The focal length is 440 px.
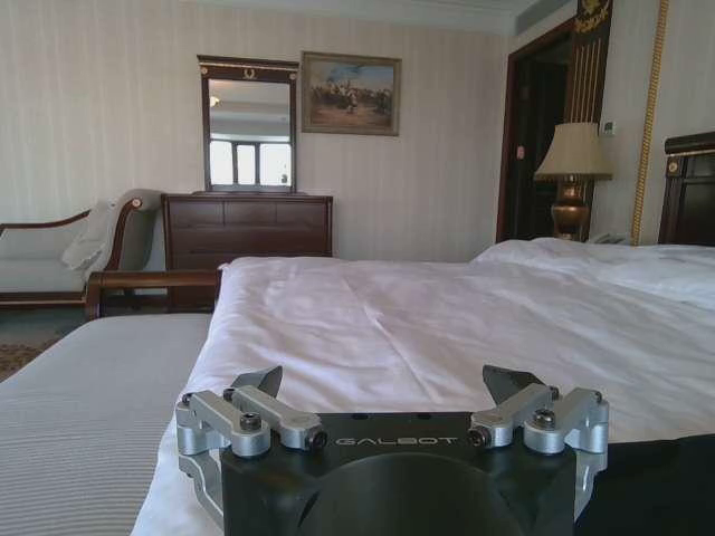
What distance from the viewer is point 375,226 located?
12.296 ft

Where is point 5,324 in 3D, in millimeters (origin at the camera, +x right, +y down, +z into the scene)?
(-2272, 323, 2786)

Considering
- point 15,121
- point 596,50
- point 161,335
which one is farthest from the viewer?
point 15,121

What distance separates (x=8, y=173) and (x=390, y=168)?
9.316 feet

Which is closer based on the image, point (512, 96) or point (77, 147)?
point (77, 147)

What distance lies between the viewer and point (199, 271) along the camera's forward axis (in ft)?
5.373

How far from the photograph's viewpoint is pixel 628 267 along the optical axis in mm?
1266

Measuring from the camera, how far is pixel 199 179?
11.143 feet

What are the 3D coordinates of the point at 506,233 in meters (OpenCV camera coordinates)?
(1.289, -0.353, 3.884)

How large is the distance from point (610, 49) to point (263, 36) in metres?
2.391

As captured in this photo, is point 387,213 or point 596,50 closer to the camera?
point 596,50

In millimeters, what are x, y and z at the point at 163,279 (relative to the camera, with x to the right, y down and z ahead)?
(-712, 21, 1587)

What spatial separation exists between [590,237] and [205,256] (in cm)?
255.5

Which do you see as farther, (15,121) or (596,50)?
(15,121)

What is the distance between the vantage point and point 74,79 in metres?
3.117

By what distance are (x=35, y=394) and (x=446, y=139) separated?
3474 mm

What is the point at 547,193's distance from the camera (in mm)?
3687

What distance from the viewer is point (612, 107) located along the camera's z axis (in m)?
2.620

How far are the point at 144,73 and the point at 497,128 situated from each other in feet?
9.380

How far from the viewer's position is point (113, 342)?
1.232 metres

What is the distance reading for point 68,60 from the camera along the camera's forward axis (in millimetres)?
3091

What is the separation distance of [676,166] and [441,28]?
225.7cm

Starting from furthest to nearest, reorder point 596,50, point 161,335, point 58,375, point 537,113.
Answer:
point 537,113 > point 596,50 > point 161,335 > point 58,375
